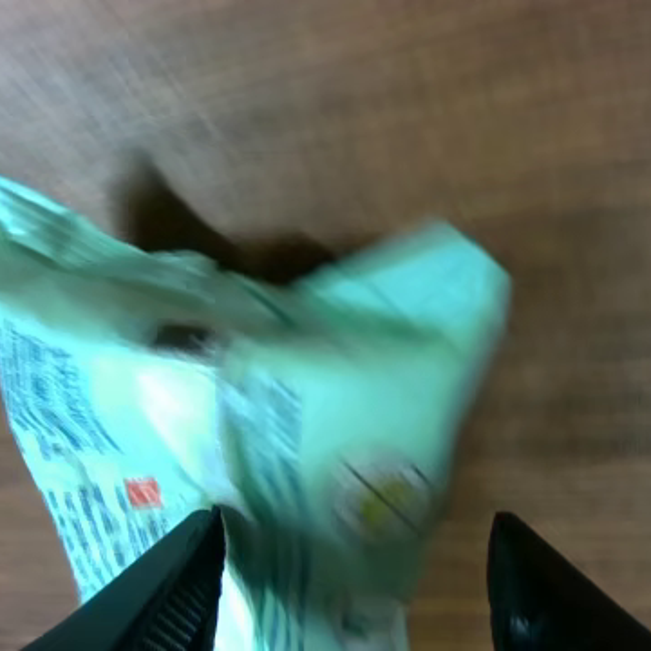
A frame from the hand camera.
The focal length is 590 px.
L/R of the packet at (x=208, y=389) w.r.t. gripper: Left
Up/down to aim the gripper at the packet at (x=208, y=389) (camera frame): Up
